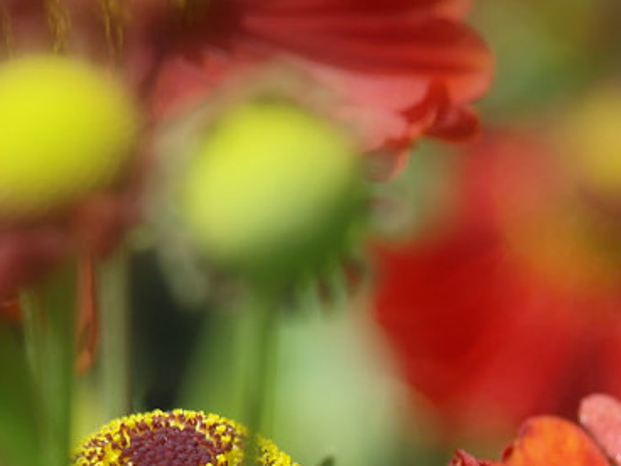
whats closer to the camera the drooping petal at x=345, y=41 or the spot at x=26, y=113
The spot at x=26, y=113 is closer to the camera.
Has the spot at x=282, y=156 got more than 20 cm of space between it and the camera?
nope
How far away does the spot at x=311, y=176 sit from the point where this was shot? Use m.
The camera is 0.168 m from the spot at x=311, y=176.
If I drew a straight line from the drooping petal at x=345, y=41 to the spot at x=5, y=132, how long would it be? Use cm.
They're about 6.3 cm apart.
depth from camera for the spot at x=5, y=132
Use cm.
Depth: 17.3 cm.
